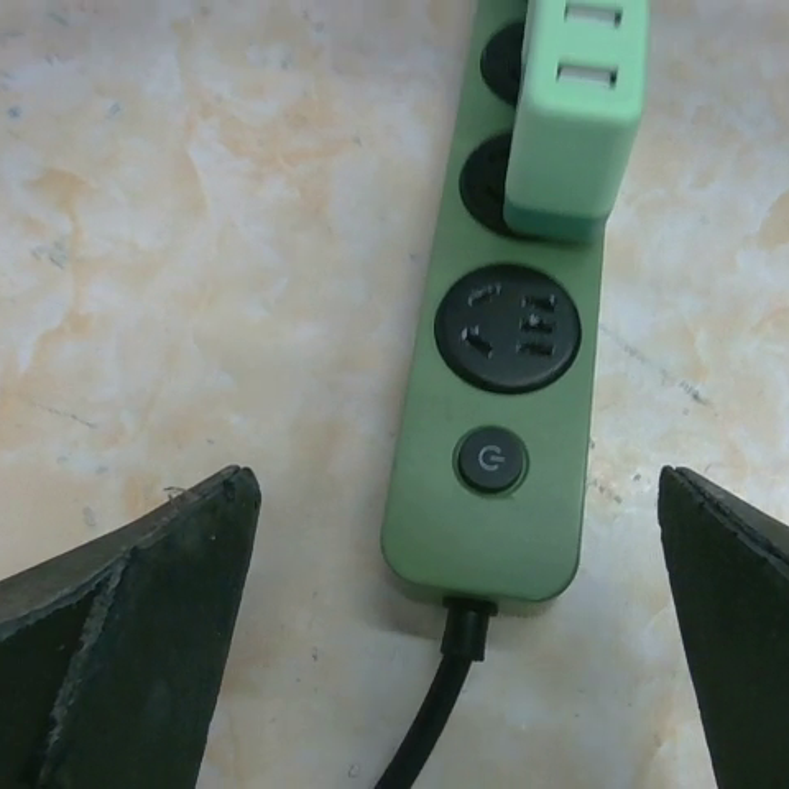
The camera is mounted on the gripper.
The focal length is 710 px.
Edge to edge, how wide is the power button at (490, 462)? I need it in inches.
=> 0.6 in
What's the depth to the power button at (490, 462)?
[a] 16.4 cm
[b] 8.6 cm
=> a
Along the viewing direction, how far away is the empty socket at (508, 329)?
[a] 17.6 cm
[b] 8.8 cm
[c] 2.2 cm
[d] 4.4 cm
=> a
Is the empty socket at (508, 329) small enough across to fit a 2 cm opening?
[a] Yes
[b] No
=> b
